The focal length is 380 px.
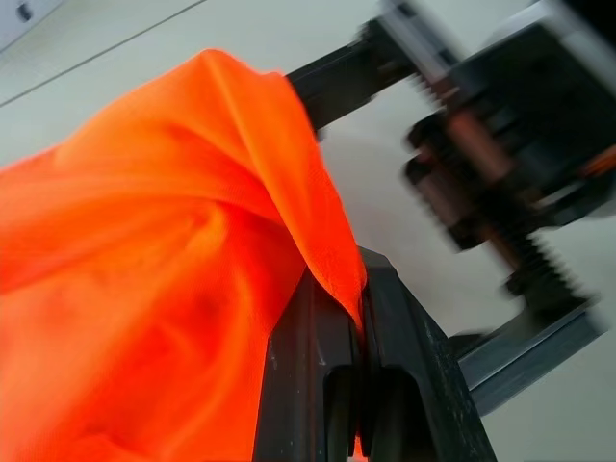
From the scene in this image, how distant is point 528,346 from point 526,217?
0.112ft

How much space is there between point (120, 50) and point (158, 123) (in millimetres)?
208

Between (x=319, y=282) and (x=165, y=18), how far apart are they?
0.274 metres

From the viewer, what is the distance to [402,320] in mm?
66

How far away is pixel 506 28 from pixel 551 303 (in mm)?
72

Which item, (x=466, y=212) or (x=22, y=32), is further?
(x=22, y=32)

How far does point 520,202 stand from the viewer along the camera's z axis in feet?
0.316

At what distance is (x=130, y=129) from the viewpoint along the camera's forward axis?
8.5 cm

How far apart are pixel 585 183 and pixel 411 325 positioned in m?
0.054

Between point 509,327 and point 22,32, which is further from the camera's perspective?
point 22,32

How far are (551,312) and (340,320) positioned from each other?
0.066 meters

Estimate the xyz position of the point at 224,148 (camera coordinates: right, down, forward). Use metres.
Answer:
(-0.018, -0.018, 0.081)

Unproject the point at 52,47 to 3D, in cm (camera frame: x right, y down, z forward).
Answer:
(-16.2, -11.8, 24.0)

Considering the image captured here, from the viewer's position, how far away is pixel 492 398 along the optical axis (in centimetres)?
8.6

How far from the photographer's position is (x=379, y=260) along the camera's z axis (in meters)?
0.077

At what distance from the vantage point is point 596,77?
86 millimetres

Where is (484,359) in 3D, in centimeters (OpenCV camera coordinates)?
(4.2, 3.0, 8.9)

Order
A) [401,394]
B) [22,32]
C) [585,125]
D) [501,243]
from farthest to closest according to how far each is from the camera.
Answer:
[22,32] > [501,243] > [585,125] > [401,394]

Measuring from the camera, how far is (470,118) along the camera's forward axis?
92 mm

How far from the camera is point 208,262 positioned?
0.301 feet

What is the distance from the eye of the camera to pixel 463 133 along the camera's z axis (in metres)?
0.097

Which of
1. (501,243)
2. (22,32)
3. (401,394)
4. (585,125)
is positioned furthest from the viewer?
(22,32)

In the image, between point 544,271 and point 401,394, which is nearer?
point 401,394
